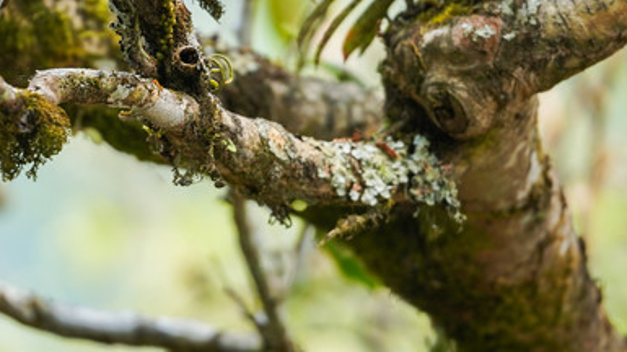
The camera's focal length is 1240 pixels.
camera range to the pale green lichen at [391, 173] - 63 centimeters.
